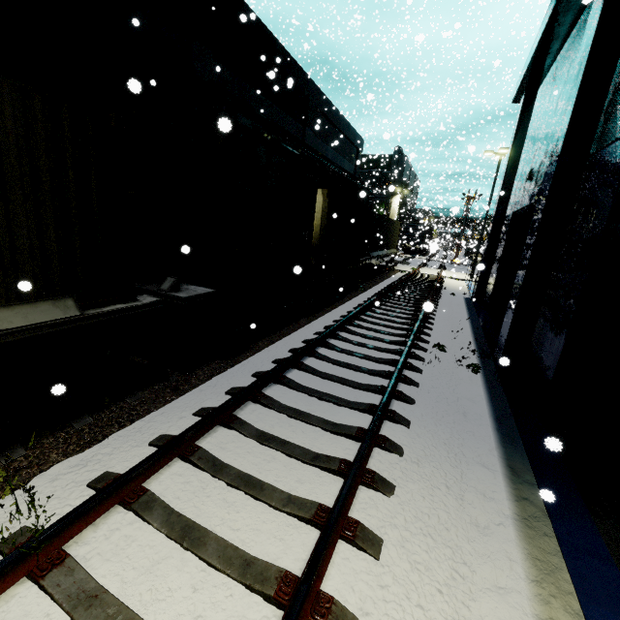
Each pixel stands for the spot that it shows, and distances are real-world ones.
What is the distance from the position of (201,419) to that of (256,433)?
778mm

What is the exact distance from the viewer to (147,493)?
3.24 m

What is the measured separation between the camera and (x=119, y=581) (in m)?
2.52

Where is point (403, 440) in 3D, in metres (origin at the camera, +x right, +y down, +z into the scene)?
(1.40, 1.95, 4.64)

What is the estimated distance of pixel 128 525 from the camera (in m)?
2.96

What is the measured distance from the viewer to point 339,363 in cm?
700

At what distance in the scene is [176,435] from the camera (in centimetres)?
408

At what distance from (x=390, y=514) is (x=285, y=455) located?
56.9 inches

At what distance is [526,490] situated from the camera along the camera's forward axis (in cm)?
412

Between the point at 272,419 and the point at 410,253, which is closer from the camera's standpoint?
the point at 272,419

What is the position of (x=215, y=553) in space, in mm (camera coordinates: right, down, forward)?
(-852, 2197, 2795)

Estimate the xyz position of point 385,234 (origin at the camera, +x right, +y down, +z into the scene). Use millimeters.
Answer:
(5555, -5555, 22938)

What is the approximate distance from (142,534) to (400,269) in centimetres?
2719

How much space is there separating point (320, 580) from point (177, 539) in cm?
135

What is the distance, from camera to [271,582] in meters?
2.57

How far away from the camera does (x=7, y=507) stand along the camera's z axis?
3.14 m

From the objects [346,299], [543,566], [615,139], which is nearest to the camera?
[543,566]

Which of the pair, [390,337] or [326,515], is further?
[390,337]

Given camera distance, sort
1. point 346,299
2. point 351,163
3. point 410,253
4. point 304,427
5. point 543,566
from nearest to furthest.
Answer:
point 543,566 → point 304,427 → point 346,299 → point 351,163 → point 410,253

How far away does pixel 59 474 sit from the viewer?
3.60 m

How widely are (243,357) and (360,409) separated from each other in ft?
10.1

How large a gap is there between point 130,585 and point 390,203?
5260cm

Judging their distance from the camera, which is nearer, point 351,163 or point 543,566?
point 543,566
